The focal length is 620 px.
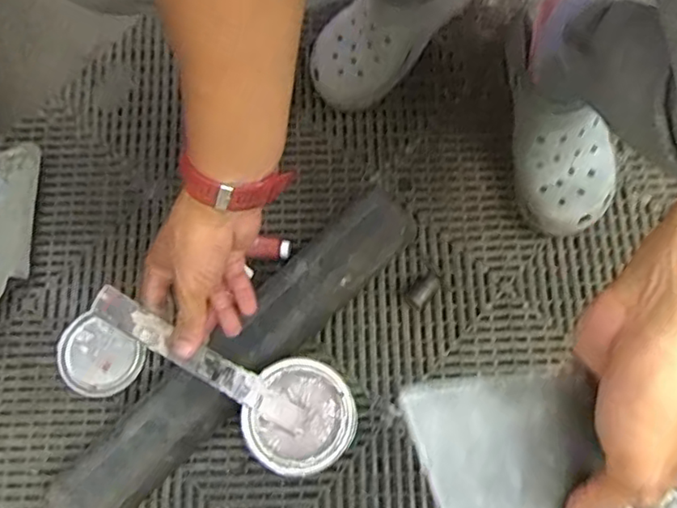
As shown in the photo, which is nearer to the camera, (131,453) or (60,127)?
(131,453)

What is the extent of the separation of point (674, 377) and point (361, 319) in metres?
0.469

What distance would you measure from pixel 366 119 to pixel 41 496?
575 millimetres

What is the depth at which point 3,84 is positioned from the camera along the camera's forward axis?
83.4 centimetres

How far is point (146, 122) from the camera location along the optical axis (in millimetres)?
805

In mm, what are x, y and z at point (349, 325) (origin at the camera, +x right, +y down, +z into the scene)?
(13, 83, 723)

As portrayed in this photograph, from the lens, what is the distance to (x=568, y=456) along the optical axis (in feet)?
1.107

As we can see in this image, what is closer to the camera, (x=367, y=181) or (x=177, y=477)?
(x=177, y=477)

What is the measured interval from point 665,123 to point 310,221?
43.3cm

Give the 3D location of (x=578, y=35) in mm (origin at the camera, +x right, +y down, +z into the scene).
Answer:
(224, -204, 578)

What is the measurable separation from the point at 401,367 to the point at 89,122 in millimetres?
506

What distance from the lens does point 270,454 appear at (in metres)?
0.577

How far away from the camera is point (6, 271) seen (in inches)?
27.83

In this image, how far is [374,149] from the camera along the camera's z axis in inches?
30.86

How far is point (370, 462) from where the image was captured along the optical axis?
2.227 feet

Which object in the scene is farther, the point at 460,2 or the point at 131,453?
the point at 460,2

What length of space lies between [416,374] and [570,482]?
0.369m

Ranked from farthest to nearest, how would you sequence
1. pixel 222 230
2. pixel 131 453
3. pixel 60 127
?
pixel 60 127 > pixel 131 453 > pixel 222 230

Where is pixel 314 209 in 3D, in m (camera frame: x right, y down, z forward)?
(-0.030, -0.055, 0.768)

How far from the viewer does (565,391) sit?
33.5 cm

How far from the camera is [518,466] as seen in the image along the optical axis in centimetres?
34.0

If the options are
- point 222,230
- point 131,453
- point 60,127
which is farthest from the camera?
point 60,127

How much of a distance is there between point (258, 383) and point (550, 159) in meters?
0.417
